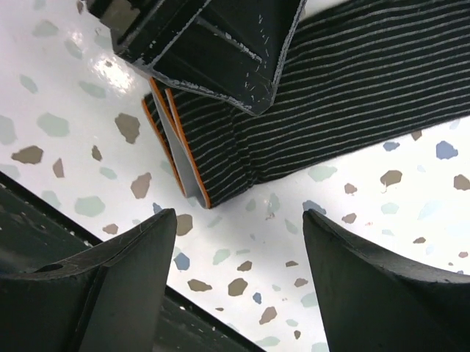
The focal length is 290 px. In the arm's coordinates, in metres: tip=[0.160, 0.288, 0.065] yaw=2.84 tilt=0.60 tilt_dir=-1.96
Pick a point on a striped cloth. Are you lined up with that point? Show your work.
Striped cloth: pixel (376, 72)
Going straight down, the gripper lands at: (234, 188)
Gap right in the image ≈ 0.088 m
Gap up in the image ≈ 0.073 m
Image right, in the arm's axes = (cos(yaw), sin(yaw)) = (cos(2.84), sin(2.84)) = (-0.955, 0.297)
Image up, in the arm's axes = (-sin(yaw), cos(yaw)) = (-0.297, -0.955)
Move = gap right × image right + gap up × image up = 0.088 × (-0.955, 0.297) + 0.073 × (-0.297, -0.955) = (-0.106, -0.044) m
Target = tip + move = (0.160, 0.288) + (-0.106, -0.044) = (0.054, 0.244) m
Length of the move = √((-0.106)² + (-0.044)²) = 0.115 m
Lined up (within 0.02 m)? 0.115 ≥ 0.02, so no
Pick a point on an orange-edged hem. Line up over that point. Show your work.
Orange-edged hem: pixel (173, 104)
Going straight down, the gripper lands at: (234, 188)
Gap right in the image ≈ -0.033 m
Gap up in the image ≈ 0.055 m
Image right, in the arm's axes = (cos(yaw), sin(yaw)) = (cos(2.84), sin(2.84)) = (-0.955, 0.297)
Image up, in the arm's axes = (-sin(yaw), cos(yaw)) = (-0.297, -0.955)
Move = gap right × image right + gap up × image up = -0.033 × (-0.955, 0.297) + 0.055 × (-0.297, -0.955) = (0.015, -0.062) m
Target = tip + move = (0.160, 0.288) + (0.015, -0.062) = (0.175, 0.226) m
Length of the move = √(0.015² + (-0.062)²) = 0.064 m
Already lined up (within 0.02 m)? 0.064 ≥ 0.02, so no
